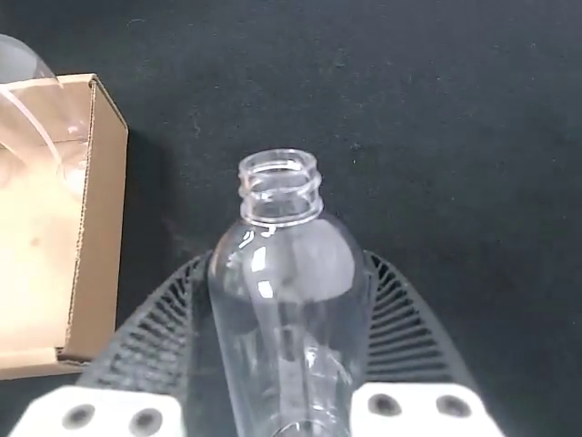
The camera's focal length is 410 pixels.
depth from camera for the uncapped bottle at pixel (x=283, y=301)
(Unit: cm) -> 10.6 centimeters
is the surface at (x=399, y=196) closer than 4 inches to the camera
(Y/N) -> N
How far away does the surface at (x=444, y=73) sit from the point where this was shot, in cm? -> 26.5 centimeters
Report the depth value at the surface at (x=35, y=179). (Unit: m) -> 0.260 meters
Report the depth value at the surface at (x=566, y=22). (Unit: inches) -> 10.8 inches
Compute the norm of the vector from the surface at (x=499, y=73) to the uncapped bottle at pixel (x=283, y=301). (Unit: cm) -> 23.4 centimeters
